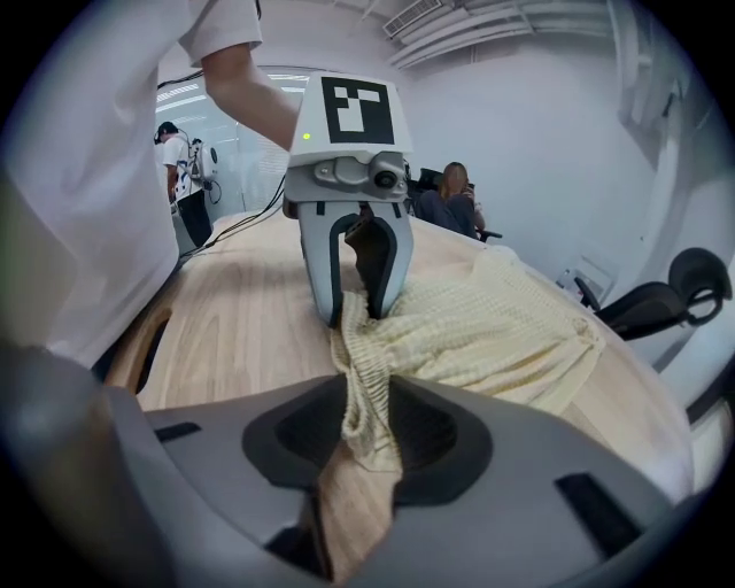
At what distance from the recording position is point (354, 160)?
113 mm

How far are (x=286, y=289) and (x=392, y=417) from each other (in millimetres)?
168

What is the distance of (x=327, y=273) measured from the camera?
12.8 cm

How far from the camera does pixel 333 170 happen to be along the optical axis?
11.2 cm

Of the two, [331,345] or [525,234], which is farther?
[525,234]

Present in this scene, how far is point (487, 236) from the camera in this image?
3.714ft

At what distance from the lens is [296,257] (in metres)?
0.261

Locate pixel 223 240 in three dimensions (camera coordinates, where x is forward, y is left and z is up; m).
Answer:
(0.315, 0.324, 0.113)

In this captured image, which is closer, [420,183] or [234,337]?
[234,337]

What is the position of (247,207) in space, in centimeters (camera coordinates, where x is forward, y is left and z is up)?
(186.3, 156.7, 109.3)

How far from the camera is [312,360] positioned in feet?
0.409

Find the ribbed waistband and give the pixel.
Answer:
(365,385)

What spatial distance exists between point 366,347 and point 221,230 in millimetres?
526

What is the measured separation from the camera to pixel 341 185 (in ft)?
0.391

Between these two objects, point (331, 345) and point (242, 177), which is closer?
point (331, 345)

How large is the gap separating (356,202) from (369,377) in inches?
5.37

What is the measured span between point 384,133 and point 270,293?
0.626 feet

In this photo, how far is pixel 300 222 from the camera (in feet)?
0.392
